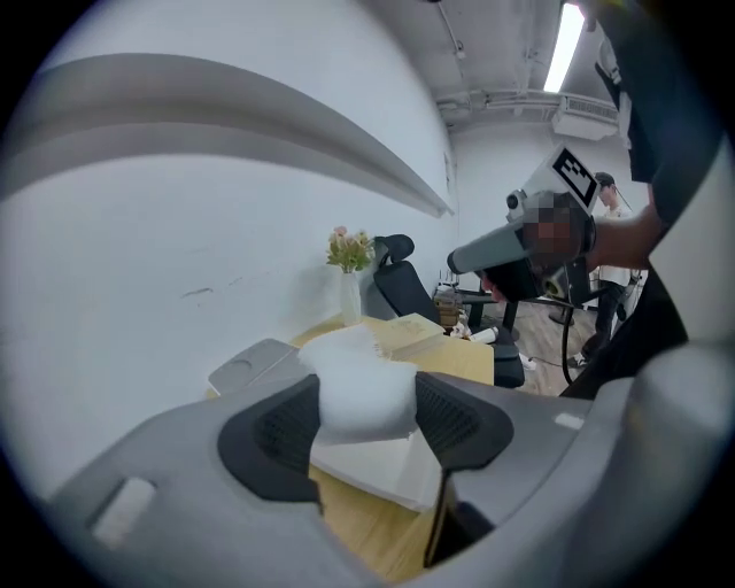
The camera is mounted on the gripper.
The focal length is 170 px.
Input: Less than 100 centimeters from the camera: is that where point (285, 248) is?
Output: yep
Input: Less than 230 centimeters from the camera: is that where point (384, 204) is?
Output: yep
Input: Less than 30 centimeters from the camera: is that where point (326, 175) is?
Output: nope
